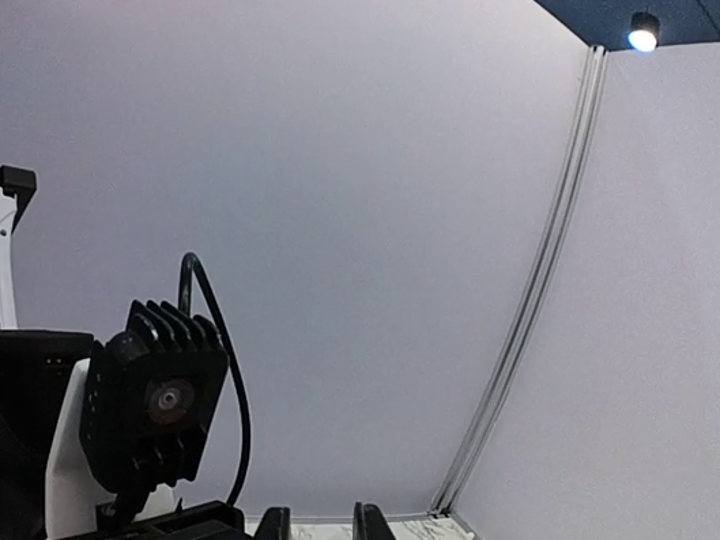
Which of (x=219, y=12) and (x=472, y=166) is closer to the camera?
(x=219, y=12)

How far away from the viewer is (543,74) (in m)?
0.746

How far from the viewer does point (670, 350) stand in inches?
22.68

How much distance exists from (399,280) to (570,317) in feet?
1.042

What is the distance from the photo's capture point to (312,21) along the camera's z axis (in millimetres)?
554

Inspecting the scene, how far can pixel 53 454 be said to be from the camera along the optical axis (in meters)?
0.119

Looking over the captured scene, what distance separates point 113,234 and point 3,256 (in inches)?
9.74

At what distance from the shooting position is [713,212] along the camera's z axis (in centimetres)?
55.5

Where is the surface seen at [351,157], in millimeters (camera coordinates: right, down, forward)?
(-10, -152, 621)

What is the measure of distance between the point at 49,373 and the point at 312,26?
53.8 centimetres

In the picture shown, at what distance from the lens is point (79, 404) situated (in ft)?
0.391

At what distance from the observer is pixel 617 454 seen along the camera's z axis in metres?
0.598

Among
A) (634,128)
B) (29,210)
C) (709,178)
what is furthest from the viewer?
(634,128)

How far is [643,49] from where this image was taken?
697 millimetres

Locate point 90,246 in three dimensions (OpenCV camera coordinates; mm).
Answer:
(-320, -30, 495)

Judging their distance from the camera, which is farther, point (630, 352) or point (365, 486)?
point (365, 486)

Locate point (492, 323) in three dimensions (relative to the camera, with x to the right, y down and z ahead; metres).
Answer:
(0.234, 0.092, 0.806)

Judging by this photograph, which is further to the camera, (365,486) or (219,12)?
(365,486)

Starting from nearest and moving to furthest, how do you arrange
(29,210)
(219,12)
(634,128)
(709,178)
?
(29,210), (219,12), (709,178), (634,128)

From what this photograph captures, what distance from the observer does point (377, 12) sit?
59.0cm

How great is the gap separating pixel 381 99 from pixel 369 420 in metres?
0.492

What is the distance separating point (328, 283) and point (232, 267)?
0.138 metres

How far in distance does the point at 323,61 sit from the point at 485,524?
81.4 centimetres
